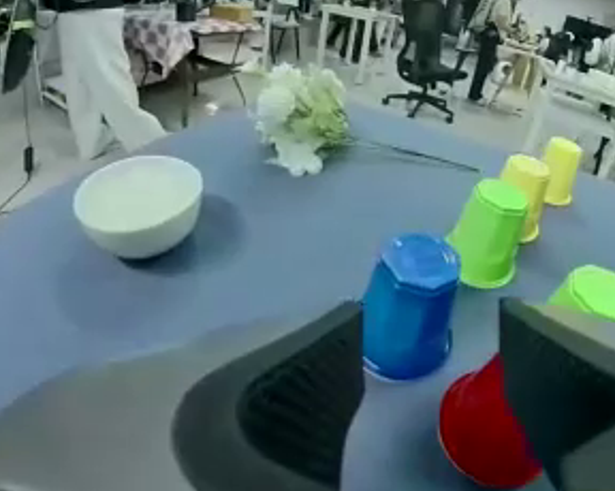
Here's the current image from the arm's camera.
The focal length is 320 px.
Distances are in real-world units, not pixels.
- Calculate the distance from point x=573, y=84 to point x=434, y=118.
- about 1.408 meters
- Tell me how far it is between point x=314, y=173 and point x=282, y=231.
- about 0.104 meters
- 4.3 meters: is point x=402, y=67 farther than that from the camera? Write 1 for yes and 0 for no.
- 0
